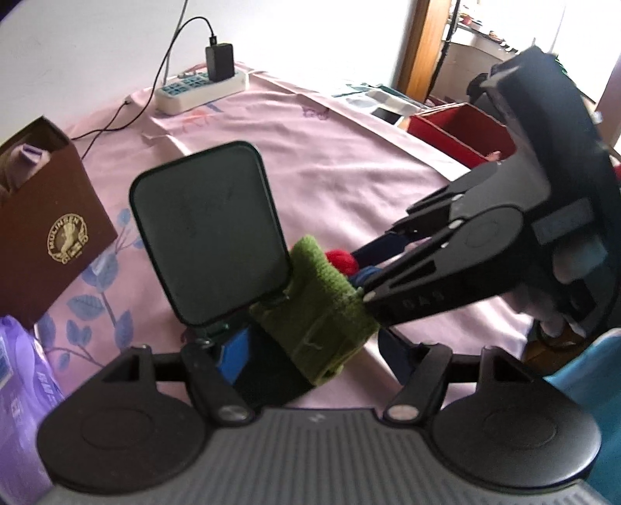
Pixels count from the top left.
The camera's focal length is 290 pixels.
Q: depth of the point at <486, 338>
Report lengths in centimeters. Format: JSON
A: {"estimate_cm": 21.3}
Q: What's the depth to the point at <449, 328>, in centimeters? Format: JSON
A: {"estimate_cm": 21.7}
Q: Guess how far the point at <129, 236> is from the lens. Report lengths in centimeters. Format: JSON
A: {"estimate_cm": 23.8}
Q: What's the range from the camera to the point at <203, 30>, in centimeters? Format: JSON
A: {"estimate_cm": 49.0}
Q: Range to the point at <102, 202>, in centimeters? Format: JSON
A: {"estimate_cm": 26.3}
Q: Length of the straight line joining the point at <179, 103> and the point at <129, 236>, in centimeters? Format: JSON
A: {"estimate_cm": 27.8}
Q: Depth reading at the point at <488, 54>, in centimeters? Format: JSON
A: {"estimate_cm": 160.5}
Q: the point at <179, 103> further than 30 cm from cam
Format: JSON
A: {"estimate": true}
